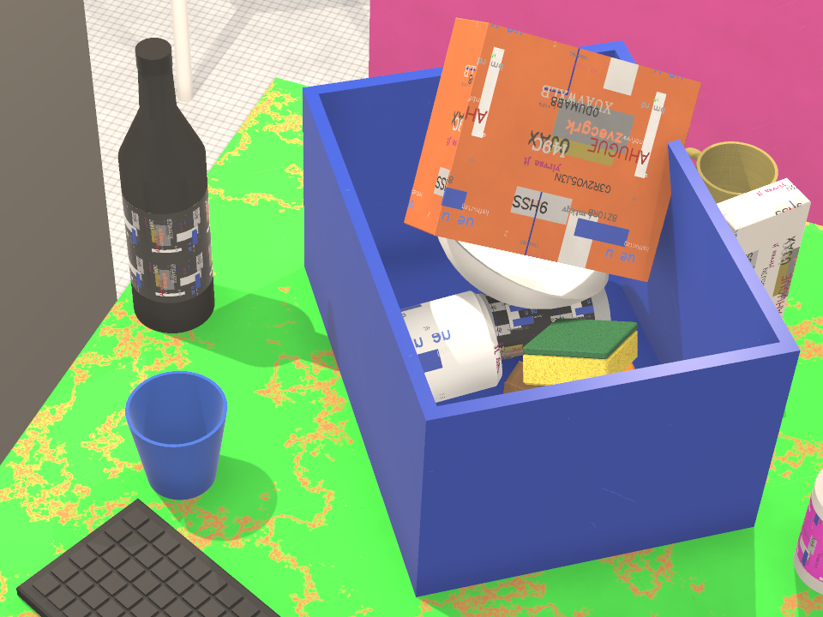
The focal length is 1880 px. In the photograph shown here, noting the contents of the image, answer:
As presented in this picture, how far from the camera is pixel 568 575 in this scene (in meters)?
1.562

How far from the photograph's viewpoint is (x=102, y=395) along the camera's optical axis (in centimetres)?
168.5

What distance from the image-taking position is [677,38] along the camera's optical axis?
7.088 ft

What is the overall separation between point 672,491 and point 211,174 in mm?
622

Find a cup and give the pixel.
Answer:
[175, 422]

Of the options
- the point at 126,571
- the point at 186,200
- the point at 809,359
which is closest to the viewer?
the point at 126,571

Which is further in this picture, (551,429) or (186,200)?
(186,200)

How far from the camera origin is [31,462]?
162.8 centimetres

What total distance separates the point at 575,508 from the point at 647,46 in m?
0.827

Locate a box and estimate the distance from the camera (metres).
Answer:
(549, 151), 1.570 metres

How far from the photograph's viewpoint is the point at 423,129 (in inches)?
67.35

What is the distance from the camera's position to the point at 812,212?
2.258 m

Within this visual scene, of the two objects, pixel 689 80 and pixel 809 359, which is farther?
pixel 809 359

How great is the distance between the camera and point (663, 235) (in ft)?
5.464

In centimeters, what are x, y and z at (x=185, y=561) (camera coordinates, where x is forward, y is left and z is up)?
(153.8, 18.5, -20.7)

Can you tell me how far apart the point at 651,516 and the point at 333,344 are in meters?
0.350

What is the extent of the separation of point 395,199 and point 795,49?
597 millimetres

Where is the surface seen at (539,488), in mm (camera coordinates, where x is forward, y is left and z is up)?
(1482, -101, -142)

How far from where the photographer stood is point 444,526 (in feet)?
4.867
